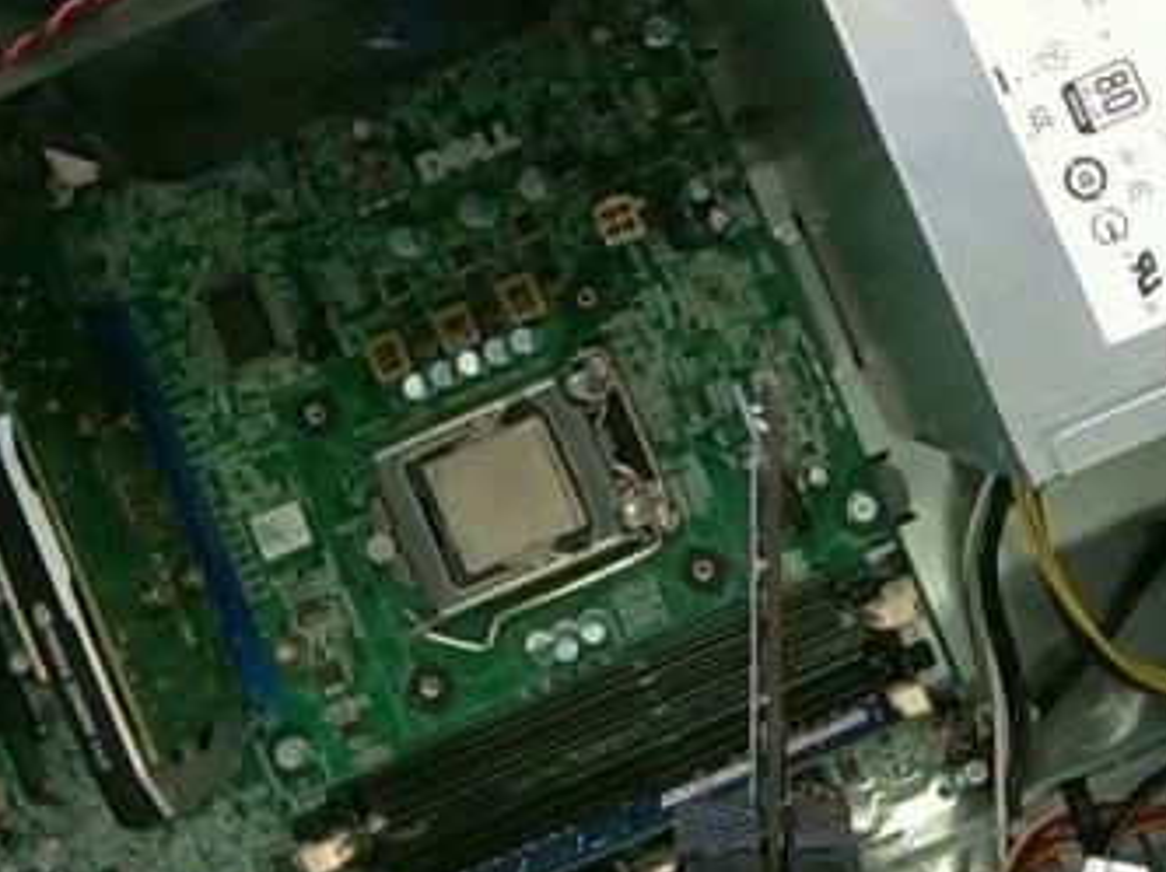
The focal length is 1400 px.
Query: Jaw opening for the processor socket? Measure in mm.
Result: around 47 millimetres
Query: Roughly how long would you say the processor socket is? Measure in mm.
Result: around 68 millimetres
